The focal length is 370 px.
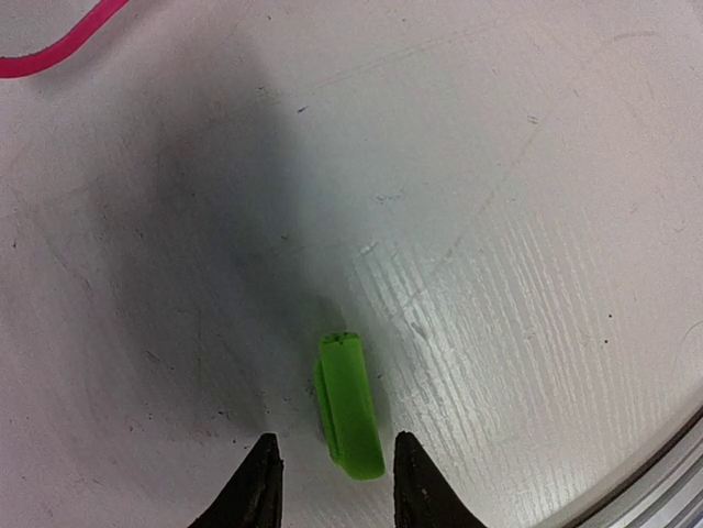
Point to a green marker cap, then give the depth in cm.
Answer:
[349, 407], 9.3 cm

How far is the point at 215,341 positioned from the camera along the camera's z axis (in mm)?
99

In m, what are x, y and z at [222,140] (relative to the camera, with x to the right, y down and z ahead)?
(-0.033, -0.033, 0.098)

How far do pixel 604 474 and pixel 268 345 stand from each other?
14.2 cm

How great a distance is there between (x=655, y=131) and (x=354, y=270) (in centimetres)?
13.1

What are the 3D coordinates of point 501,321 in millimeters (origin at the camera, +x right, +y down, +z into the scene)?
(47, 19, 103)

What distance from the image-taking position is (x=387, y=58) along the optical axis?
9.9 cm

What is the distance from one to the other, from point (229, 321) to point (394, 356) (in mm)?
47

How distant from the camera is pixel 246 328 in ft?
0.325

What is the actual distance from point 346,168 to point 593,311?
0.305 ft

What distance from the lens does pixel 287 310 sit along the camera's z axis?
99 millimetres

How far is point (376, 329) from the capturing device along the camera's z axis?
101mm

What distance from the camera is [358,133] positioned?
0.099 metres

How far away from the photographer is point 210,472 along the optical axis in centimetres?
9.9

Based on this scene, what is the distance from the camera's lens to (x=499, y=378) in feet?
0.339
